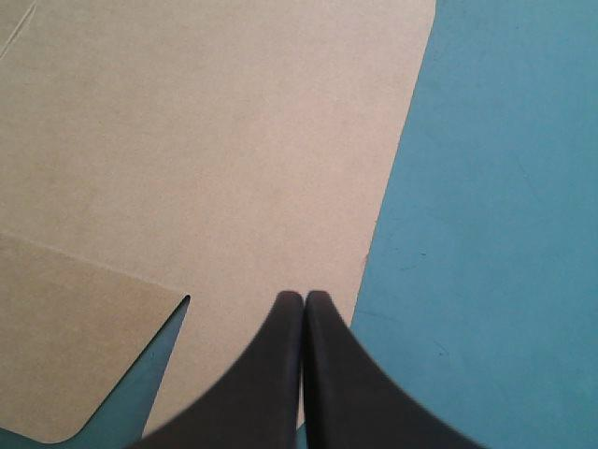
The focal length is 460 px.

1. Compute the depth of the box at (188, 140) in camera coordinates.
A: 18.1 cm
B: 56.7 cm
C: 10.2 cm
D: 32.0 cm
D
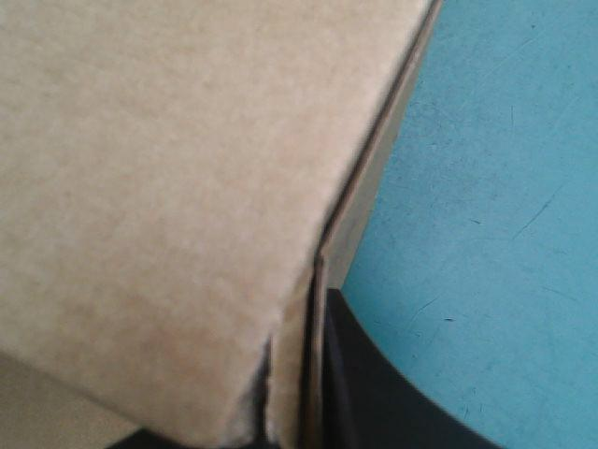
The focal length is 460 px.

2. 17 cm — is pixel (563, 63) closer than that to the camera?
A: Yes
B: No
B
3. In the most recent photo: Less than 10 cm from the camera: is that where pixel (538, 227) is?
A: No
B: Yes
A
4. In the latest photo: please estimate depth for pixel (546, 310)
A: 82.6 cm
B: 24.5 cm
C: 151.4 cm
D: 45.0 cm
B
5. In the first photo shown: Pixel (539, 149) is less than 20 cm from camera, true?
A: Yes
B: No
B
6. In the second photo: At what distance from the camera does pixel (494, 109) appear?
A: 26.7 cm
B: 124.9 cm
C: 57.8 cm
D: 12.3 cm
A
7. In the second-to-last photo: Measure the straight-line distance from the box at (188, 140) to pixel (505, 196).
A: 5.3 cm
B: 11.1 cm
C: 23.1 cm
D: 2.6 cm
C
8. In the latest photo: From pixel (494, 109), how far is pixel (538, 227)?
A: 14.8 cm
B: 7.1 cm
B
